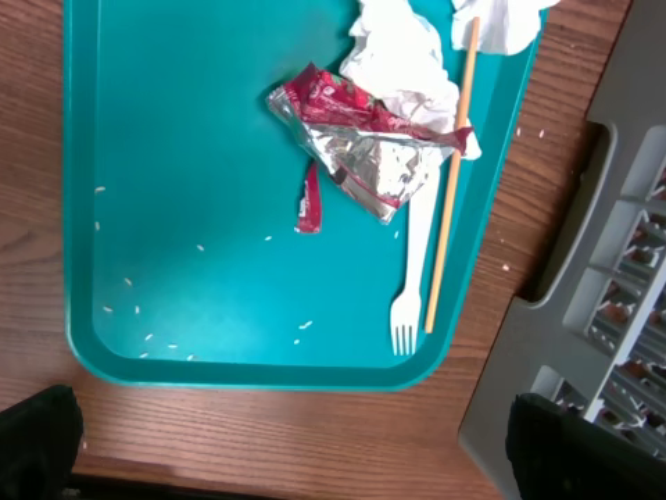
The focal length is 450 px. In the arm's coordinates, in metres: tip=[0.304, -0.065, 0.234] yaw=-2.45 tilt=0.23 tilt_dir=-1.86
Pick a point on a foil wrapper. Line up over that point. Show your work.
Foil wrapper: pixel (379, 152)
Spot straight below the gripper: (230, 191)
Error right in the image ≈ 0.096 m
Error up in the image ≈ 0.030 m
Image right, in the arm's axes = (cos(yaw), sin(yaw)) = (cos(-2.45), sin(-2.45)) = (-0.770, -0.638)
Image up, in the arm's axes = (-sin(yaw), cos(yaw)) = (0.638, -0.770)
Move = error right × image right + error up × image up = 0.096 × (-0.770, -0.638) + 0.030 × (0.638, -0.770) = (-0.055, -0.084) m
New position = tip + move = (0.304, -0.065) + (-0.055, -0.084) = (0.249, -0.149) m
Length of the move = √((-0.055)² + (-0.084)²) = 0.100 m
Already lined up (within 0.02 m)? 0.100 ≥ 0.02, so no
